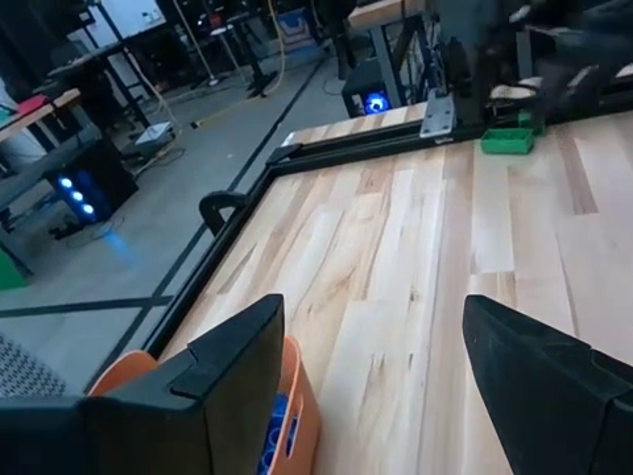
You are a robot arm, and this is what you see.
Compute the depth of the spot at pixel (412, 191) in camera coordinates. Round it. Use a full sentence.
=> Along the camera's viewing axis, the spot at pixel (412, 191) is 61 centimetres out.
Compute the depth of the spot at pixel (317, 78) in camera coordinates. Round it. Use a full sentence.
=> Along the camera's viewing axis, the spot at pixel (317, 78) is 462 centimetres out.
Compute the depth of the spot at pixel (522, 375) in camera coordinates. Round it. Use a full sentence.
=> Along the camera's viewing axis, the spot at pixel (522, 375) is 8 centimetres out.
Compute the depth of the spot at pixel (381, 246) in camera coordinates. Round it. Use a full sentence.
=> Along the camera's viewing axis, the spot at pixel (381, 246) is 53 centimetres out.
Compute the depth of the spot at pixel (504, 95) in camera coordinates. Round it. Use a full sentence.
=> Along the camera's viewing axis, the spot at pixel (504, 95) is 70 centimetres out.
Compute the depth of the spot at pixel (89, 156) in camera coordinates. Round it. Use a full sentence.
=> Along the camera's viewing axis, the spot at pixel (89, 156) is 349 centimetres out.
